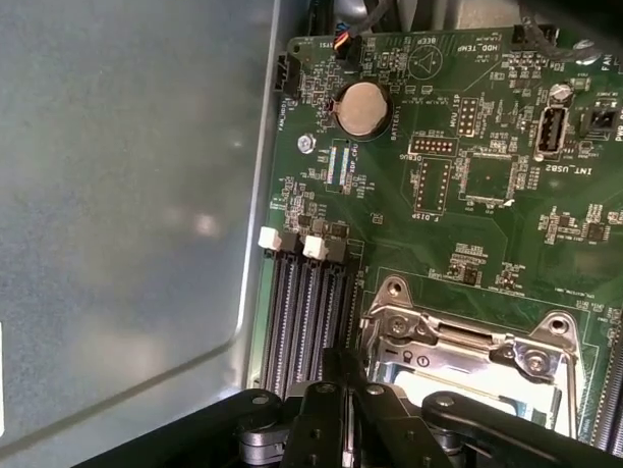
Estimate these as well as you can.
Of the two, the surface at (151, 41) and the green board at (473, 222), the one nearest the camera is the surface at (151, 41).
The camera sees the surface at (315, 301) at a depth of 17 cm.
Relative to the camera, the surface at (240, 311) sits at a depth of 18 cm.
